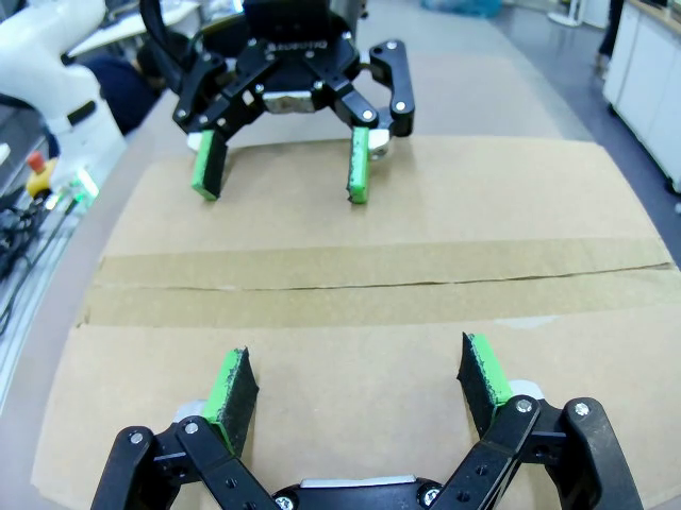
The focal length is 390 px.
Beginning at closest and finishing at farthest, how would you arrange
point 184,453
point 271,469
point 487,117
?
point 184,453 → point 271,469 → point 487,117

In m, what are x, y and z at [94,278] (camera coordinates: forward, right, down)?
(0.196, -0.145, 0.009)

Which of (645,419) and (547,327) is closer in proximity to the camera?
(645,419)

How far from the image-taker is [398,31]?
264.0 centimetres

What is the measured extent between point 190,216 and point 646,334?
0.854 ft

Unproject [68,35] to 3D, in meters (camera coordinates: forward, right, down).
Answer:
(0.410, -0.418, -0.350)

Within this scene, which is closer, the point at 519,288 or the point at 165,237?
the point at 519,288

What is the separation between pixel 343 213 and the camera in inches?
8.38

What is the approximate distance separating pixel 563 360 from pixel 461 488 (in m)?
0.107

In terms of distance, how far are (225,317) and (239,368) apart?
58mm

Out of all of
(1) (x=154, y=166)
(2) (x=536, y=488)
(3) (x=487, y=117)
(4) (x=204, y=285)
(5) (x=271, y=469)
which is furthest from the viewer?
(3) (x=487, y=117)

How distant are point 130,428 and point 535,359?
15.3cm

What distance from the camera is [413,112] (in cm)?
20.3

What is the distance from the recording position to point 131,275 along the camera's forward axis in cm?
19.5

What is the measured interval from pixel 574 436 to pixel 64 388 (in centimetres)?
21.0

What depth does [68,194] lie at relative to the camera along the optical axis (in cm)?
55.4

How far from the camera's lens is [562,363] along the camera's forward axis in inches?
5.70

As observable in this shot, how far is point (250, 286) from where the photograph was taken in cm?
18.6

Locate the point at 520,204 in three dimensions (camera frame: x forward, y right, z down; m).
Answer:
(0.207, 0.104, -0.034)

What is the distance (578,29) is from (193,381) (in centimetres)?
461.4

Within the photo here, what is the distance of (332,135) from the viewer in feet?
1.463

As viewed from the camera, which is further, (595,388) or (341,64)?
(341,64)

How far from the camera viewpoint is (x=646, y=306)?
15.5cm
